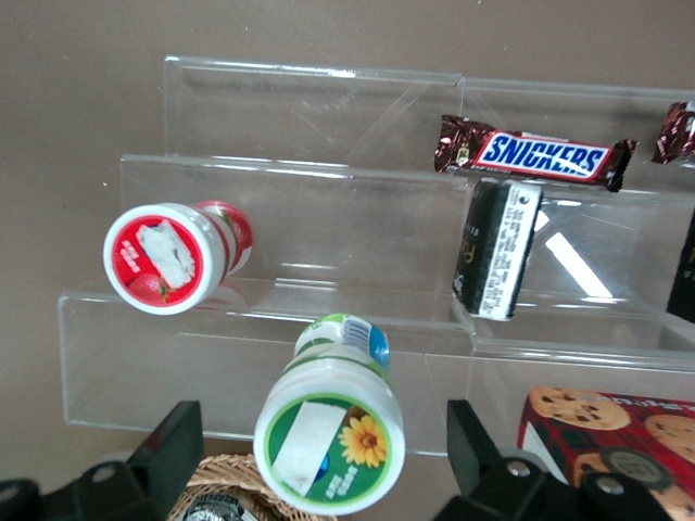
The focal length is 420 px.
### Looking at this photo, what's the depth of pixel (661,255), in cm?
It's about 35.8 centimeters away.

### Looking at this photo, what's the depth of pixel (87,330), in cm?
It's about 23.4 centimeters away.

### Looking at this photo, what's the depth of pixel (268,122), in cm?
It's about 35.4 centimeters away.

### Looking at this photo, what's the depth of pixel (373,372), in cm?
It's about 15.8 centimeters away.

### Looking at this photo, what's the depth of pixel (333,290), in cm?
It's about 36.9 centimeters away.

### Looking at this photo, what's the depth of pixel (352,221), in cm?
It's about 36.5 centimeters away.

